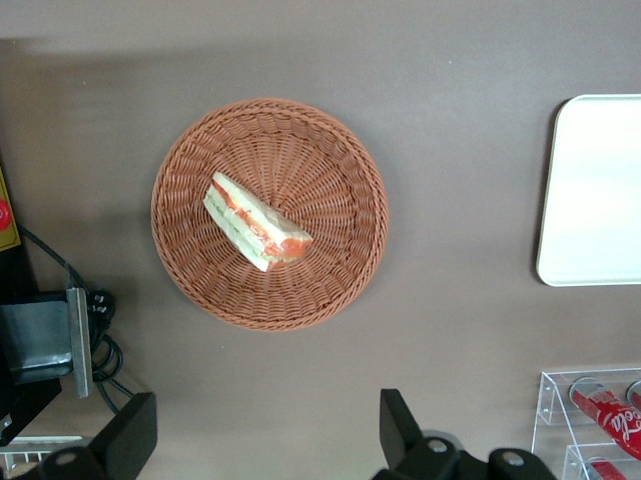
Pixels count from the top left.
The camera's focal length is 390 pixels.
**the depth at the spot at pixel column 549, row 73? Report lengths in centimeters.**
50.5 centimeters.

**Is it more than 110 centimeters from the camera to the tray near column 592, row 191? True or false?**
False.

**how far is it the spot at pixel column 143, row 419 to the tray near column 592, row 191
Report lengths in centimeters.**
61.8 centimeters.

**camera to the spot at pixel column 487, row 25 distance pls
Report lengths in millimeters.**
488 millimeters.

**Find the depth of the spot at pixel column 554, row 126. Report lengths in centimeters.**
52.2 centimeters.

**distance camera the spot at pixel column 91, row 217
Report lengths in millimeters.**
526 millimeters.

